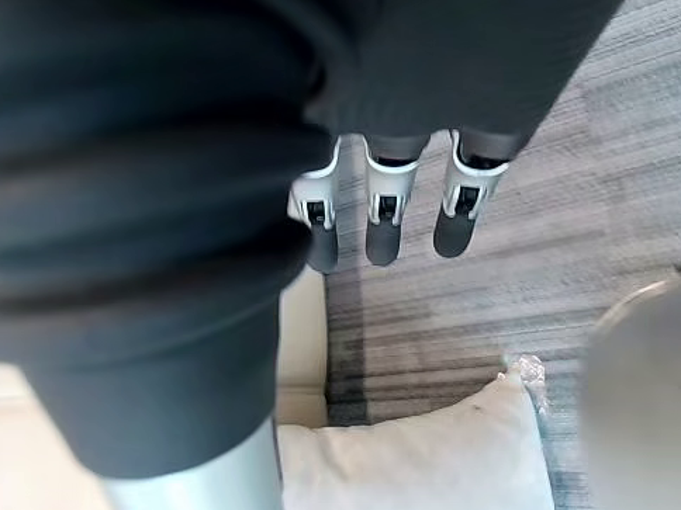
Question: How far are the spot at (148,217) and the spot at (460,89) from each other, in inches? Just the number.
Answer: 2.5

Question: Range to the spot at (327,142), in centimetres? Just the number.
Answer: 7.1

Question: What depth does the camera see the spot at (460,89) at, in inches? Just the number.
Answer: 3.4

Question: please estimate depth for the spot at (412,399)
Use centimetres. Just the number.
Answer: 59.4

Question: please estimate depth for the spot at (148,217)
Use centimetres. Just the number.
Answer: 5.0

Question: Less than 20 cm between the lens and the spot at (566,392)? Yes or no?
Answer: No

